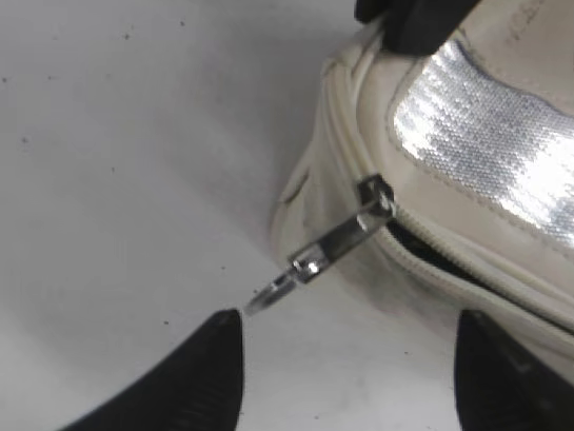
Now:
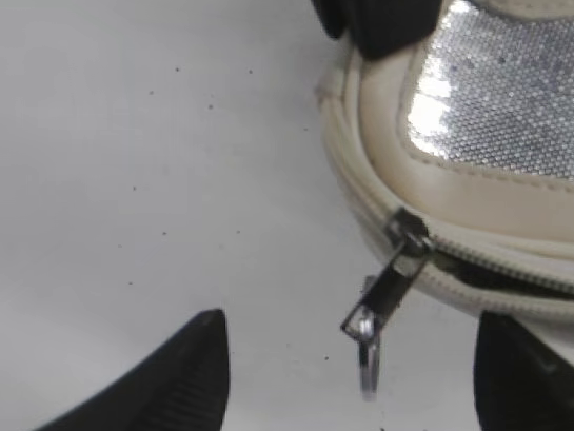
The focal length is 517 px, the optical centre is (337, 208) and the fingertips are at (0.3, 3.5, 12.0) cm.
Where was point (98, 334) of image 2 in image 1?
out of view
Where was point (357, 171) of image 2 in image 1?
[351, 130]
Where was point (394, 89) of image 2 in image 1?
[392, 83]
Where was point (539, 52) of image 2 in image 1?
[495, 105]
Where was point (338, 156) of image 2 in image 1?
[337, 113]
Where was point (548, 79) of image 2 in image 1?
[495, 126]
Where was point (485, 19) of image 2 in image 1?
[465, 64]
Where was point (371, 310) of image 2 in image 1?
[321, 251]
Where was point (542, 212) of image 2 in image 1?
[471, 217]
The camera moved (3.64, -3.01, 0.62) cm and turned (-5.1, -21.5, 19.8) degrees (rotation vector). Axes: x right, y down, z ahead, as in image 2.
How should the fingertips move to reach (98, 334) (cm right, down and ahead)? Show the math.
Same point in image 1: out of view, so can't triangulate
Depth by eye ≈ 27.3 cm
Right of the camera = (x - centre x) · depth / focal length = (98 - 337) · 27.3 / 517 = -12.6 cm
Down from the camera = (y - centre y) · depth / focal length = (334 - 208) · 27.3 / 517 = 6.7 cm
From the fingertips = (right, down, depth) - fingertips = (-12.6, 6.7, 27.3) - (0.3, 3.5, 12.0) = (-12.9, 3.2, 15.3) cm
Would closing now pinch that exact spot? no
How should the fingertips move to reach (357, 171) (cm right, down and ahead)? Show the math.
Same point in image 1: (351, 130)
Lens distortion: small
Corrected for the turn = (351, 130) rotated by (5.1, 21.5, -19.8) degrees = (515, 39)
Parallax in x = 515 - 357 = 158 px
Pixels from centre = 515 - 337 = 178 px
Depth = (focal length · move right - pixels from centre · move ahead) / parallax = (517 · 3.64 - 178 · 0.62) / 158 = (1881.88 - 110.36) / 158 = 1771.52 / 158 = 11.2 cm
Right of the camera = (x - centre x) · depth / focal length = (357 - 337) · 11.2 / 517 = 0.4 cm
Down from the camera = (y - centre y) · depth / focal length = (171 - 208) · 11.2 / 517 = -0.8 cm
From the fingertips = (right, down, depth) - fingertips = (0.4, -0.8, 11.2) - (0.3, 3.5, 12.0) = (0.1, -4.3, -0.8) cm
Would closing now pinch that exact spot? no
